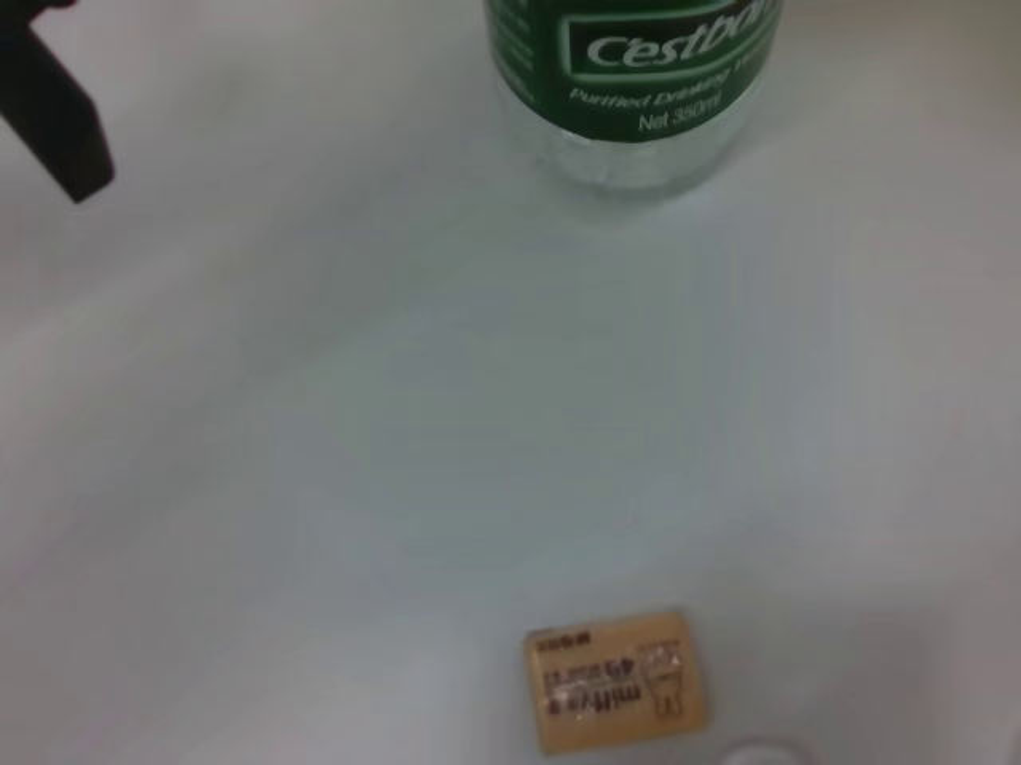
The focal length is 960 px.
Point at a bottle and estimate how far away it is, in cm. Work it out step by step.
Position in the image: (629, 94)
Opposite edges: (503, 95), (755, 95)
Size in pixels = 755 - 503 = 252 px
Physical size: about 5.1 cm
Distance = focal length * physical size / size in pixels = 960 * 5.1 / 252 = 19.4 cm
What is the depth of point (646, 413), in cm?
20.4
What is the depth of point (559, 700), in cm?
18.2
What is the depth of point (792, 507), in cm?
19.6
